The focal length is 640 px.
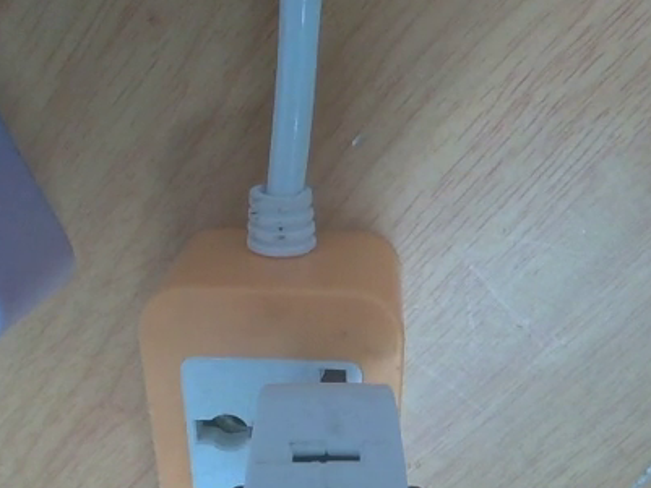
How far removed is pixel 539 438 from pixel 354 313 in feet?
0.237

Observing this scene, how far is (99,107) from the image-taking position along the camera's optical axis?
134 millimetres

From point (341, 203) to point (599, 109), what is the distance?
0.054 m

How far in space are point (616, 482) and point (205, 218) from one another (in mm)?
120

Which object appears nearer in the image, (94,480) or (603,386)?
(603,386)

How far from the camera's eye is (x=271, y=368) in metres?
0.116

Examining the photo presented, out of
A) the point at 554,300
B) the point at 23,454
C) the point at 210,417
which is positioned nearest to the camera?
the point at 210,417

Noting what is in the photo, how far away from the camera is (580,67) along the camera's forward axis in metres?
0.124

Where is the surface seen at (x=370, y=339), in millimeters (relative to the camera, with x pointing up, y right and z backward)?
(-17, 8, -113)

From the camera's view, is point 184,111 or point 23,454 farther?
point 23,454

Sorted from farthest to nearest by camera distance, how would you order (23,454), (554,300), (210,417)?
(23,454) → (554,300) → (210,417)

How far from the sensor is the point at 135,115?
0.133 m

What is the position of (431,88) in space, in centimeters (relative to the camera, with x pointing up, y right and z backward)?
(3.0, 2.1, -12.8)

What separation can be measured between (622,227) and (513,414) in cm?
5.1

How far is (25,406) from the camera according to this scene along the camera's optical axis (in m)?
0.161

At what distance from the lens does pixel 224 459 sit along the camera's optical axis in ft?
0.404

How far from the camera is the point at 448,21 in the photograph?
12.3cm

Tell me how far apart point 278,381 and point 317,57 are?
63 mm

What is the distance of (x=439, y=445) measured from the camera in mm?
156

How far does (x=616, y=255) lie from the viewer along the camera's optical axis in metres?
0.136

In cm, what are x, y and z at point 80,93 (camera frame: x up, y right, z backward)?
(3.1, -5.0, -13.3)

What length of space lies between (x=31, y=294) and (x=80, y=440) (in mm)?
55
